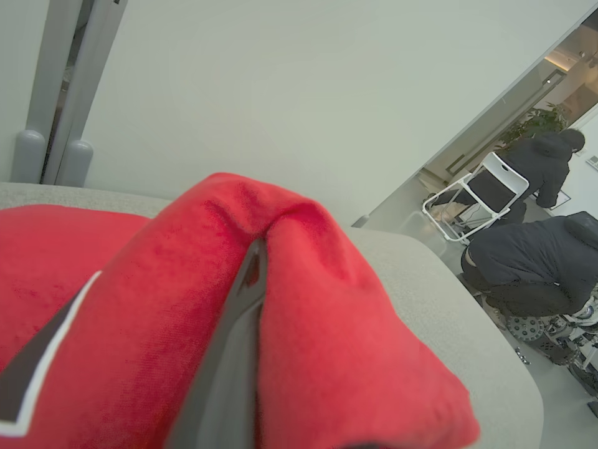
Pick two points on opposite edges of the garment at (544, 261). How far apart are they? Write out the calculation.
Real size ≈ 49.1 cm
Opposite edges: (537, 222), (554, 313)
Size in the image = sqrt((554 - 537)^2 + (313 - 222)^2) = 93 px
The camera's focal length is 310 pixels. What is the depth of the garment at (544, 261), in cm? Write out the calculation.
Distance from the camera = focal length * real size / size in the image = 310 * 49.1 / 93 = 163.7 cm
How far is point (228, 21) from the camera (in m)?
0.465
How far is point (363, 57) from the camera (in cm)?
59.7
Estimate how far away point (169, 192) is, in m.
0.697
